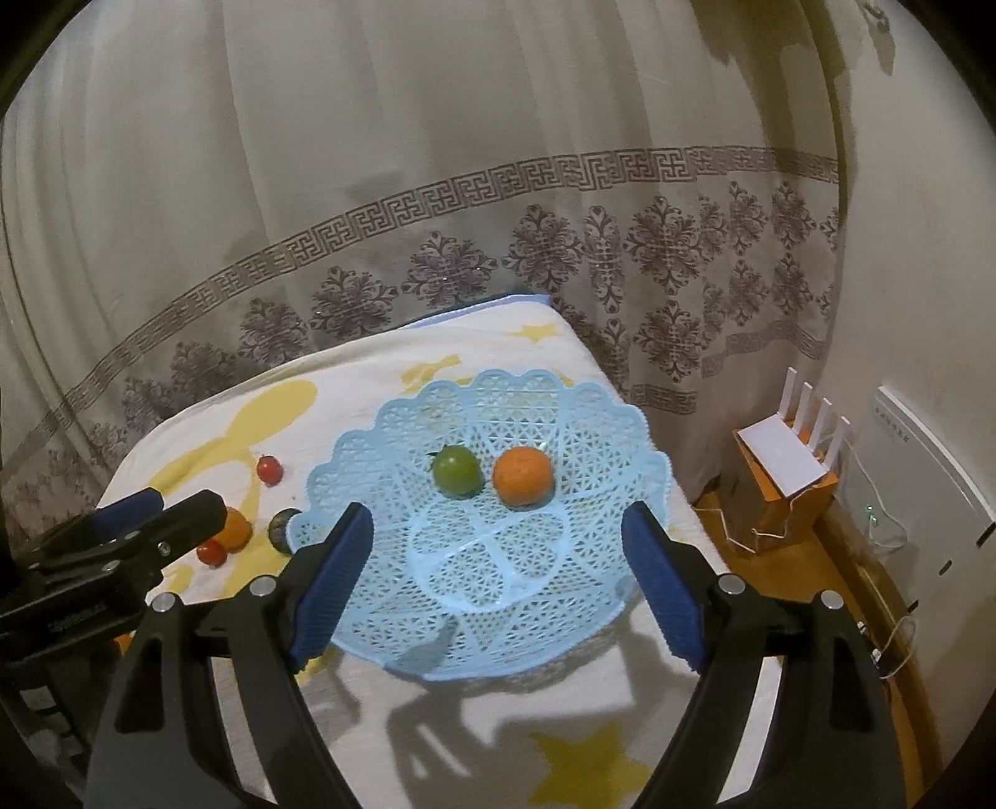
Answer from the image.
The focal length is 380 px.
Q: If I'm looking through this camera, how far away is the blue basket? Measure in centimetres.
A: 20.4 centimeters
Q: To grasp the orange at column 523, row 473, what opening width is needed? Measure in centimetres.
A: 3.8 centimeters
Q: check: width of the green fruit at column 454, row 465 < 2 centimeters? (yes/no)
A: No
